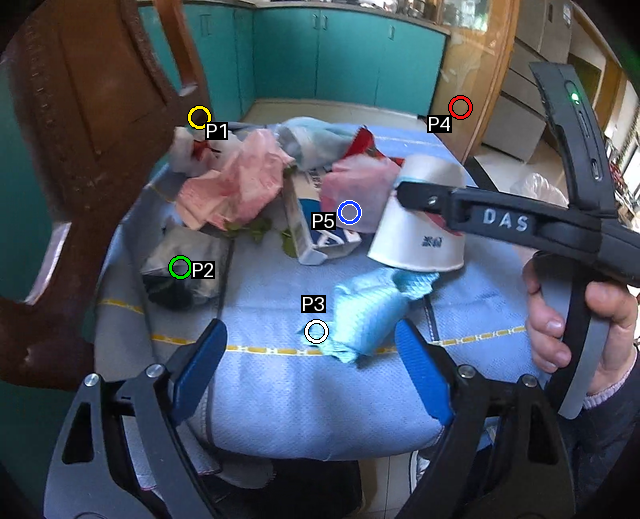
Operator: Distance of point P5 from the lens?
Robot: 0.186 m.
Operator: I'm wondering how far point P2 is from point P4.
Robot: 1.621 m.
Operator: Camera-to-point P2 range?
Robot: 0.155 m.
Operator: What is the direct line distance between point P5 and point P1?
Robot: 0.281 m.
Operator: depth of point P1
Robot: 0.295 m.
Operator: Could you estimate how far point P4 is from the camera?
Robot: 1.062 m.
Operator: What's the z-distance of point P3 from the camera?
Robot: 0.169 m.
